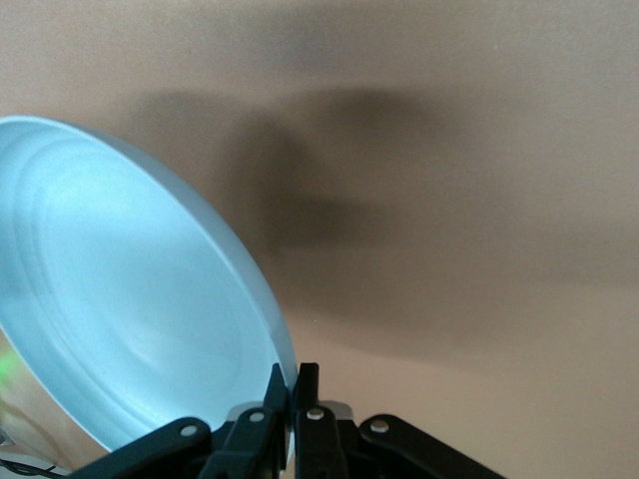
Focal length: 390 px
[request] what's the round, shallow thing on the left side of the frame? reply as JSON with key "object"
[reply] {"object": "plate or shallow bowl"}
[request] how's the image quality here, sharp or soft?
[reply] It's a bit soft and grainy, with blurry shadows across the plain background.
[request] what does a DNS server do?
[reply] Translates domain names into IP addresses
[request] 40cm: is the point at (203, 411) farther than that from the camera?
[reply] No.
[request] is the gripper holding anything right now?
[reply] Yes, its black fingers are pinching the rim of a light blue dish.
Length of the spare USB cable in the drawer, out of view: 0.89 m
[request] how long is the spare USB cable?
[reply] The spare USB cable is 0.89 m long.
[request] What depth does the camera see the light blue plate @ (121, 300) at, in centimeters? A rough figure will do.
[reply] About 20cm.
[request] Report the depth value at the point at (145, 51). Use centimeters. A rough figure will do.
[reply] About 24cm.
[request] How much distance separates the camera from the point at (36, 262), in centimeters? A rough figure will do.
[reply] About 20cm.
